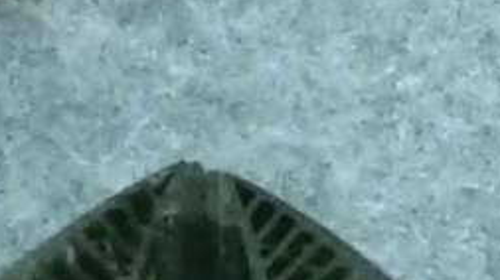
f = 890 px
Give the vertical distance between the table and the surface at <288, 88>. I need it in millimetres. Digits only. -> 0
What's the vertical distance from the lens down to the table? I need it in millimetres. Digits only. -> 164
